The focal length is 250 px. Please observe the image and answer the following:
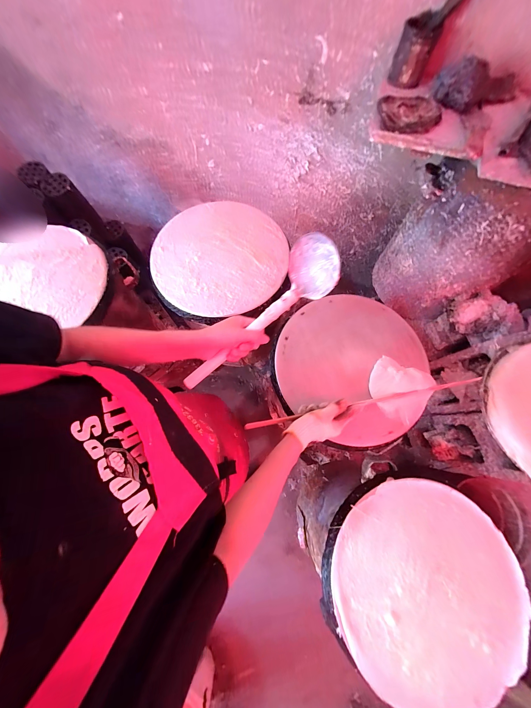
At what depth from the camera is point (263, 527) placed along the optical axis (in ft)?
1.26

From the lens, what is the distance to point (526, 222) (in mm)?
578

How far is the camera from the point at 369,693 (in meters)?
1.03

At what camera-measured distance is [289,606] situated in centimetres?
112.3

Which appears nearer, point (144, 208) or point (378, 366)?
point (378, 366)

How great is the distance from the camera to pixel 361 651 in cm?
44.3

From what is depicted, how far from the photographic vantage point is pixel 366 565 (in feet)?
1.58

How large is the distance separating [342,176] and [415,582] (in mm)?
1269

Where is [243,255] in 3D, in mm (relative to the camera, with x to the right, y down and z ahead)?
(-62, -271, 690)

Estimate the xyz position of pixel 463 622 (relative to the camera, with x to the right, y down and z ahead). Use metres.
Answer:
(0.374, 0.510, 0.456)

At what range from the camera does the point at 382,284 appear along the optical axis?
0.99m

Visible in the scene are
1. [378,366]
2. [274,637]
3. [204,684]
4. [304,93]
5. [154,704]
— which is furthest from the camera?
[274,637]

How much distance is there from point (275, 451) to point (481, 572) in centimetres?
47.5

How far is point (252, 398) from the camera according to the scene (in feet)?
4.69

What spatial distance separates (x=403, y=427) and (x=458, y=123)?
0.71 metres

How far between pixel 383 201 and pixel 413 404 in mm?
891

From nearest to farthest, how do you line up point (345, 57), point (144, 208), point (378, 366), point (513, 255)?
point (378, 366), point (513, 255), point (345, 57), point (144, 208)

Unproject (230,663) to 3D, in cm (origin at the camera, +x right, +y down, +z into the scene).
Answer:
(-15.9, 141.9, 109.6)

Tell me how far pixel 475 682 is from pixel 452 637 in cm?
7.5

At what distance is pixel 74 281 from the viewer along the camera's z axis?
0.63 metres

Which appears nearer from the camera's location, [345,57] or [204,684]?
[345,57]

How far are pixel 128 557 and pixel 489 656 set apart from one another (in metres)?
0.70

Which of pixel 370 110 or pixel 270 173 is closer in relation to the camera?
pixel 370 110
